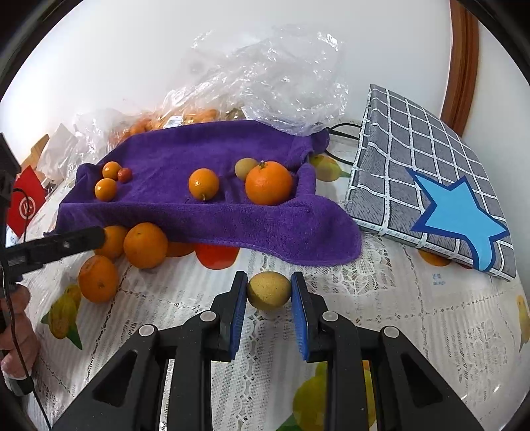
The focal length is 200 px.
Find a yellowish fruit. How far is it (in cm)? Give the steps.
Pixel: (269, 289)
Endpoints: (269, 271), (269, 310)
Apparent size = 310 - 271 = 39 px
Actual size ≈ 2.2 cm
Distance from the camera = focal length · actual size / apparent size = 200 · 2.2 / 39 = 11.3 cm
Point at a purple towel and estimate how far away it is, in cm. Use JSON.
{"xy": [308, 229], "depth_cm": 13.4}
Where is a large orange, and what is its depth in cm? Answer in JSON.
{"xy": [146, 241], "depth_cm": 13.7}
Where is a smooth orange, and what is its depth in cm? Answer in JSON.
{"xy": [98, 278], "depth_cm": 11.2}
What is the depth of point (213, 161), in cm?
25.2
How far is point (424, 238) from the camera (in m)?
0.135
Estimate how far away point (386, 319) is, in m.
0.112
